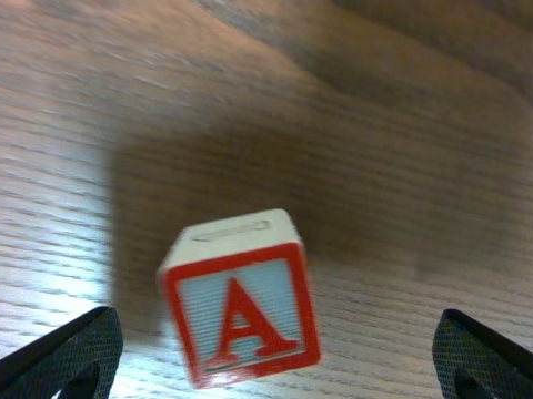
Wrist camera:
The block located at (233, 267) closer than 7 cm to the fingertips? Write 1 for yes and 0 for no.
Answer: 1
